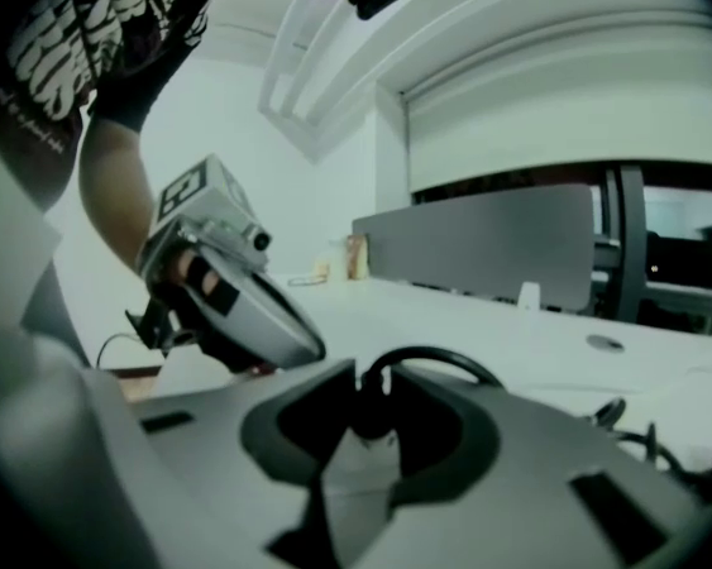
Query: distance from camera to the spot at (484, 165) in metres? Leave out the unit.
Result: 0.555
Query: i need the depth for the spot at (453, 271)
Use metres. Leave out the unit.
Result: 0.456
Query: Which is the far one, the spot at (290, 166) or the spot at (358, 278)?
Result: spot at (290, 166)
